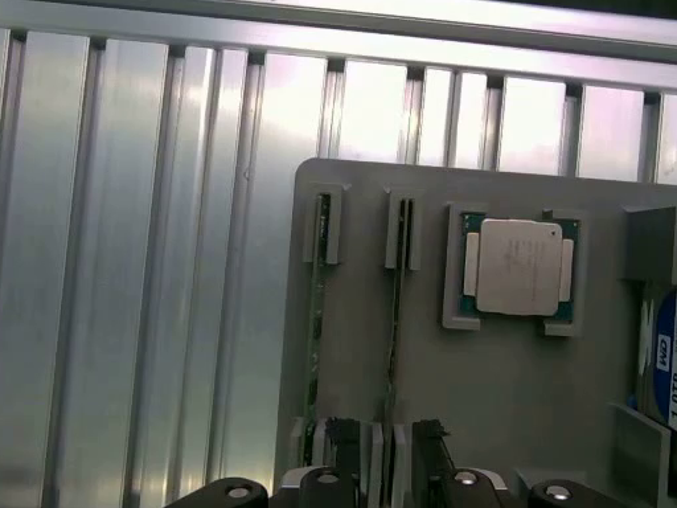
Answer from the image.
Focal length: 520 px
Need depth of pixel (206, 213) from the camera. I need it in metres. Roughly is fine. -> Approximately 0.26 m.
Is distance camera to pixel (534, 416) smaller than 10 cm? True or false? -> False.
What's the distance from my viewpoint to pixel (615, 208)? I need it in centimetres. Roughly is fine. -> Approximately 25 cm.
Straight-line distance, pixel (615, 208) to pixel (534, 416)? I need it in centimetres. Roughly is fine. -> Approximately 11 cm.
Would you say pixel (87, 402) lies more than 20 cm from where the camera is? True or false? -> True.
